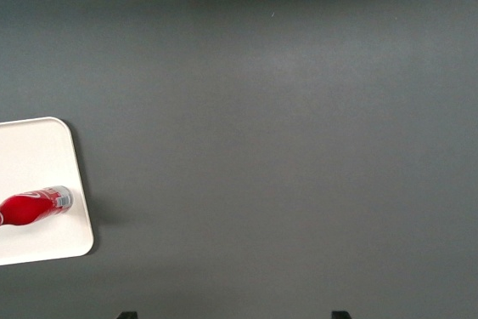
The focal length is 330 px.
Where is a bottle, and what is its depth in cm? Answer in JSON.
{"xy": [24, 208], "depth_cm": 47.6}
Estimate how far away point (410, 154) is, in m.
0.619
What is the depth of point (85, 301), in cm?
65.6
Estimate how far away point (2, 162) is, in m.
0.602
